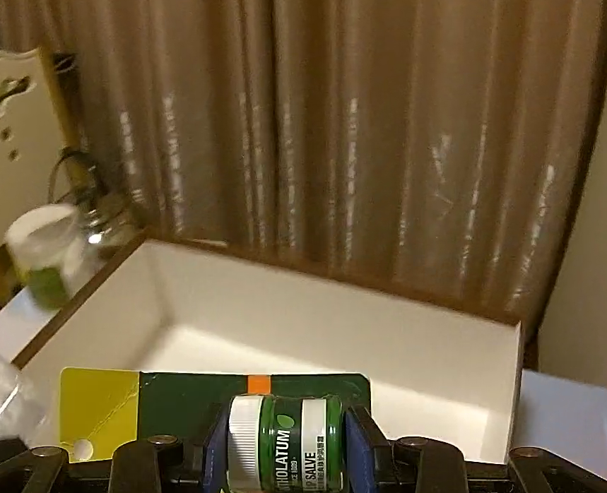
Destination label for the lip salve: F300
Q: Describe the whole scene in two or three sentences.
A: A gripper holds a small green jar with a white lid, attached to a dark green and yellow card, in front of an open box with a white interior. Behind the box hangs a shiny brown curtain. On the left are part of a pale chair, a white and green container and a clear glass or plastic object.
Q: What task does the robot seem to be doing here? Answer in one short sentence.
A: It seems to be moving a small packaged jar into or out of an open box.
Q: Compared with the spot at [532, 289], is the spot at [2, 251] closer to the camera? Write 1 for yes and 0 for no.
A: 1
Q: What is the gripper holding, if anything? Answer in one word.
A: Jar
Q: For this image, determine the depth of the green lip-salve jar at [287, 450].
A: 126 mm
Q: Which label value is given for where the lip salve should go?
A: F300
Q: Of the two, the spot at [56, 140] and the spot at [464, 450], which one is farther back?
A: The spot at [56, 140]
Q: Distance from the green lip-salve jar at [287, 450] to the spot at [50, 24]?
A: 1787 mm
